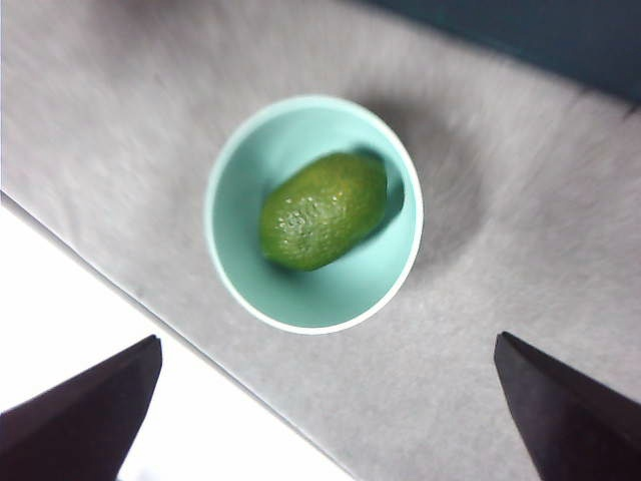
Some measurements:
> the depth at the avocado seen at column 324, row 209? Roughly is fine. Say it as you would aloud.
nine inches
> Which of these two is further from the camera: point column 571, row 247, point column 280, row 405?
point column 280, row 405
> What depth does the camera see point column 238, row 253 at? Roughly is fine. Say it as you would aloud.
eleven inches
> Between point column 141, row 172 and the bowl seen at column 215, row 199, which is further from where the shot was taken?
point column 141, row 172
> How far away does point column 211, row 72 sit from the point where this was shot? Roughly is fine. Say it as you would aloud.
thirteen inches
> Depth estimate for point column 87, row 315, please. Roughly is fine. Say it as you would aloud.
fourteen inches
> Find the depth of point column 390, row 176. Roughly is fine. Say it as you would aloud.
ten inches
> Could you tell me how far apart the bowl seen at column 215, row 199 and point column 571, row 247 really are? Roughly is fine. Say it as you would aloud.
eight inches
